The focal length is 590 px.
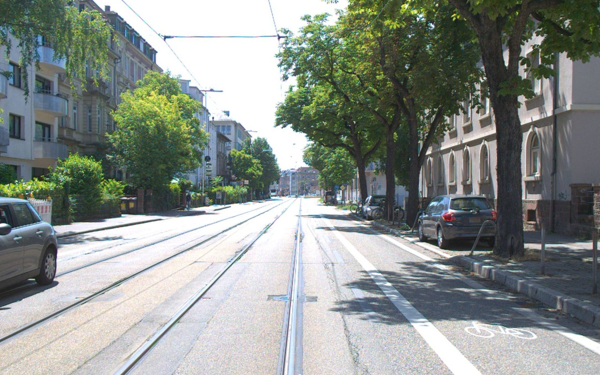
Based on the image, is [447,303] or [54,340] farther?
[447,303]

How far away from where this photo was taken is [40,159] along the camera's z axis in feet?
128

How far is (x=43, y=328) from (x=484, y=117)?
25234 millimetres

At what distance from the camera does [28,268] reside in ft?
30.3

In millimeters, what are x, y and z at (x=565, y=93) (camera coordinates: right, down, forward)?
(8979, -3049, 19794)

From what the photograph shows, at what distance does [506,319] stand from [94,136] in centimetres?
4405

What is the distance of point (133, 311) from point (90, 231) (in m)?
17.6

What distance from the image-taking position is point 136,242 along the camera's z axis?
60.6ft

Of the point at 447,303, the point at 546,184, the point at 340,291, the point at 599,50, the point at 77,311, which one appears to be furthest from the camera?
the point at 546,184

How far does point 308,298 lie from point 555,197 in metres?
14.8

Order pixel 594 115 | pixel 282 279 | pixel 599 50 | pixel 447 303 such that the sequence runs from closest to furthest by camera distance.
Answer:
pixel 447 303 → pixel 282 279 → pixel 599 50 → pixel 594 115

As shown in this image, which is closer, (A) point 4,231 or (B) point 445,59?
(A) point 4,231

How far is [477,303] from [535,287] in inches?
67.1

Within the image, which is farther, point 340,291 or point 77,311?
point 340,291

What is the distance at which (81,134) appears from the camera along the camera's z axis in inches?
1838

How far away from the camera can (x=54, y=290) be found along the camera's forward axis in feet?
31.2

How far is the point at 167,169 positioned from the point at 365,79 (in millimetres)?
24994

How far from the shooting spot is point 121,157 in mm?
44224

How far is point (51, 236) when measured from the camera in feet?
33.0

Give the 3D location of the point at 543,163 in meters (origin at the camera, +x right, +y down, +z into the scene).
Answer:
(9.32, -0.88, 22.42)

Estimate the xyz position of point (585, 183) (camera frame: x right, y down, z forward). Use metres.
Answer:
(9.19, -0.12, 18.77)

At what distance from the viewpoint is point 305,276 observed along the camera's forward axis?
10862mm

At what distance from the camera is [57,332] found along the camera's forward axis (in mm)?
6534
